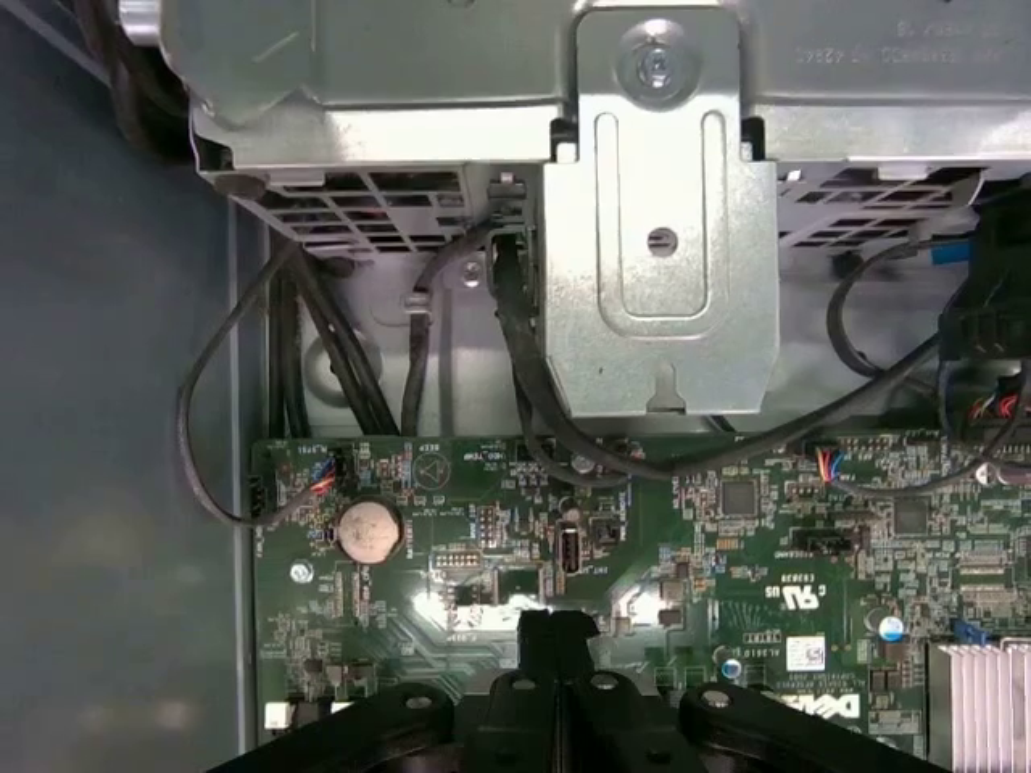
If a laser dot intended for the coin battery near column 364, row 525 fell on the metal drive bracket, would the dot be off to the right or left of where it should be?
Right
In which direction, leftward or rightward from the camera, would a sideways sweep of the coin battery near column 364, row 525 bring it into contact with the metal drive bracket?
Rightward
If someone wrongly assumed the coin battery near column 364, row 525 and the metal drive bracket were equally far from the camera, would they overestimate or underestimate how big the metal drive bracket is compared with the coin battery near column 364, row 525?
Overestimate
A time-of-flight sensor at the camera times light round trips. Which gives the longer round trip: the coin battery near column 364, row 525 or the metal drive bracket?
The coin battery
